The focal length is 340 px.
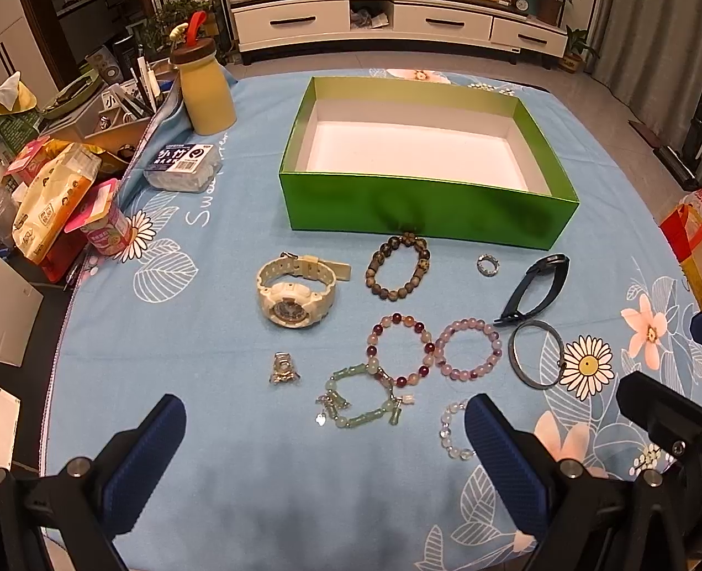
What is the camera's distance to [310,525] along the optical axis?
0.641ft

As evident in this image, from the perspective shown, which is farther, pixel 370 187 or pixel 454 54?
pixel 454 54

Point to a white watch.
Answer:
(294,292)

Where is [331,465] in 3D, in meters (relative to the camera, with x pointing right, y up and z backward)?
(-0.012, -0.129, -0.220)

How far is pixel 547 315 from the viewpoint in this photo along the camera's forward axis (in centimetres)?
28.3

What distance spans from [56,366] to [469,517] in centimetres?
40.8

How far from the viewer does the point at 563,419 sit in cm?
23.2

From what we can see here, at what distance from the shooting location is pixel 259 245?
0.322 metres

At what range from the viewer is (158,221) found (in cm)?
34.1

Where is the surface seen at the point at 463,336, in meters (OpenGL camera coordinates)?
(0.095, -0.042, -0.273)

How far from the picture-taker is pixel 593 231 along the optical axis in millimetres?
342

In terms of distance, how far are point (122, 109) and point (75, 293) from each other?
30.6cm

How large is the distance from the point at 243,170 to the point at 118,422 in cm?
31.3

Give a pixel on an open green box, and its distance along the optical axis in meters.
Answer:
(426, 209), 0.294 meters

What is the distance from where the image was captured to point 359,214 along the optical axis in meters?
0.307

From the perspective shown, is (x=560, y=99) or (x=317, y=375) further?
(x=560, y=99)

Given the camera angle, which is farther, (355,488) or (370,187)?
(370,187)

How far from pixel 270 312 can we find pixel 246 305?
4.1 centimetres

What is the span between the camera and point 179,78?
1.219 feet
